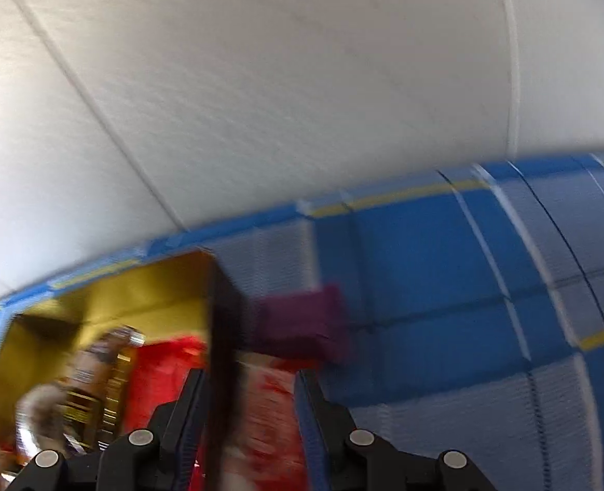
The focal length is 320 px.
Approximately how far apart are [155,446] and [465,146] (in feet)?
1.152

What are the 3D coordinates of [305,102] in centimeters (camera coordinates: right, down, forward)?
(0.7, -12.6, 26.1)

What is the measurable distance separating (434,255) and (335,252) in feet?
0.242

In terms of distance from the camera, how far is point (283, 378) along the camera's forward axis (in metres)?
0.165

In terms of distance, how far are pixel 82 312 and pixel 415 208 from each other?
31.6 cm

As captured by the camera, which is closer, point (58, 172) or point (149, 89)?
point (149, 89)

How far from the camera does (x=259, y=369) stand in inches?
6.55

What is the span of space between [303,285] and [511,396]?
0.161m

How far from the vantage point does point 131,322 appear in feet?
0.809

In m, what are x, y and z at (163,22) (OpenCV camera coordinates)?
(-0.098, -0.185, 0.192)

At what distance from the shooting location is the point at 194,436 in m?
0.073

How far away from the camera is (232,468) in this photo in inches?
5.11

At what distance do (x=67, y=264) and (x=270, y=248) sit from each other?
0.330 metres

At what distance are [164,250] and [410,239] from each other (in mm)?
229

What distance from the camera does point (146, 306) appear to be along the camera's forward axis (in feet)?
0.810

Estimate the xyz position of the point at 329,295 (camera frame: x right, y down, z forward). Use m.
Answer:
(0.017, 0.030, 0.194)

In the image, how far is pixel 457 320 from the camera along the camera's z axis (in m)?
0.179

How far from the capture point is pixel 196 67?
227 mm

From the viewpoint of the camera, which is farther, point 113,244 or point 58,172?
point 113,244

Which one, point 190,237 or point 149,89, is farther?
point 190,237

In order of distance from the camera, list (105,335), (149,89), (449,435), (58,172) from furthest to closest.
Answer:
(58,172), (149,89), (105,335), (449,435)

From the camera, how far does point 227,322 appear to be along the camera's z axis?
190 millimetres

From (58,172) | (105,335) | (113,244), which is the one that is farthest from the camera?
(113,244)
